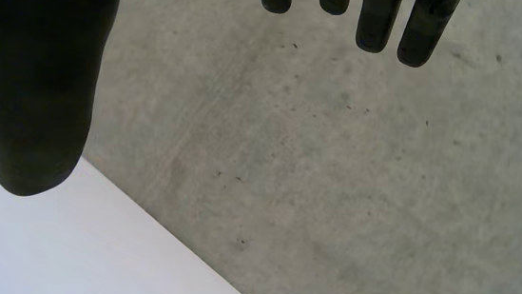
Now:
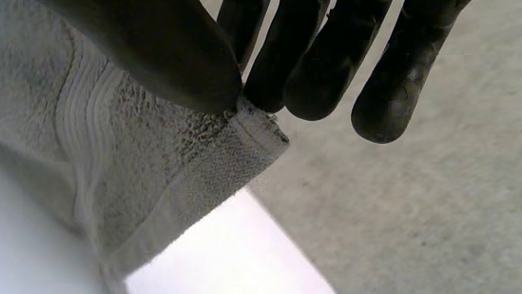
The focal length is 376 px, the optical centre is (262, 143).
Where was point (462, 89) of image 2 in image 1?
[487, 168]
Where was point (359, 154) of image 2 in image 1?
[395, 256]
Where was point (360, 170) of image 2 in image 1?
[400, 274]
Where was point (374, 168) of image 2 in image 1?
[414, 269]
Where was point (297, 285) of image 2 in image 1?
out of view
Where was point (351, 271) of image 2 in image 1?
out of view
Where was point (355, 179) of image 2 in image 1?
[395, 285]
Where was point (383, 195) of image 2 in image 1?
out of view
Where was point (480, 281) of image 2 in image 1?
out of view
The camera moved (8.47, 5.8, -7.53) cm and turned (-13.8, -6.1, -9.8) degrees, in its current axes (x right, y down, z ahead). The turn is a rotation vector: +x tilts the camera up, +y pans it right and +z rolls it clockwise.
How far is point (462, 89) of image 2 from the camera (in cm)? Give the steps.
In image 1: (487, 168)
Lens distortion: small
Without the rotation = (487, 168) rotated by (13.8, 6.1, 9.8) degrees = (545, 120)
Disparity in x = 545 - 462 = 83 px
Pixels from centre = 545 - 262 = 283 px
Depth = (focal length * move right - pixels from centre * move ahead) / disparity = (376 * 8.47 - 283 * (-7.53)) / 83 = (3184.72 - (-2130.99)) / 83 = 5315.71 / 83 = 64.0 cm
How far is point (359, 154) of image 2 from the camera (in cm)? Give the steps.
In image 1: (395, 256)
Lens distortion: small
Without the rotation = (395, 256) rotated by (13.8, 6.1, 9.8) degrees = (420, 189)
Disparity in x = 420 - 359 = 61 px
Pixels from centre = 420 - 262 = 158 px
Depth = (focal length * move right - pixels from centre * move ahead) / disparity = (376 * 8.47 - 158 * (-7.53)) / 61 = (3184.72 - (-1189.74)) / 61 = 4374.46 / 61 = 71.7 cm
